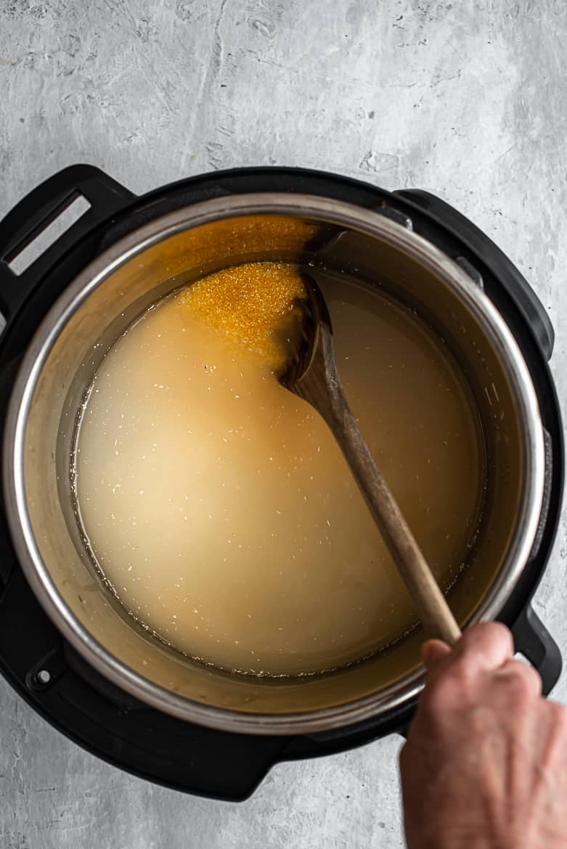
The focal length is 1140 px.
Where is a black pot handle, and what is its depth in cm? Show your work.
Location: (491, 261)
Edge pixels: (418, 189), (555, 339)
Size in pixels = √((555 - 418)² + (339 - 189)²) = 203 px
Physical size ≈ 9.0 cm
Depth = focal length · physical size / size in pixels = 1140 · 9.0 / 203 = 50.5 cm
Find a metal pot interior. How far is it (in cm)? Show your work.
Location: (116, 310)
Edge pixels: (56, 620), (464, 277)
Size in pixels = √((464 - 56)² + (620 - 277)²) = 533 px
Physical size ≈ 24.3 cm
Depth = focal length · physical size / size in pixels = 1140 · 24.3 / 533 = 52.0 cm
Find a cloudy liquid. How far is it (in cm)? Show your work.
Location: (272, 486)
Edge pixels: (82, 510), (480, 459)
Size in pixels = √((480 - 82)² + (510 - 459)²) = 401 px
Physical size ≈ 20.1 cm
Depth = focal length · physical size / size in pixels = 1140 · 20.1 / 401 = 57.1 cm
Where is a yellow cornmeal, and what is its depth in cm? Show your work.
Location: (247, 305)
Edge pixels: (177, 298), (291, 308)
Size in pixels = √((291 - 177)² + (308 - 298)²) = 114 px
Physical size ≈ 5.8 cm
Depth = focal length · physical size / size in pixels = 1140 · 5.8 / 114 = 58.0 cm
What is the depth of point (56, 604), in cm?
49.3
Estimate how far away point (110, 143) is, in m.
0.595
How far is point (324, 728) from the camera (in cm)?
48.6
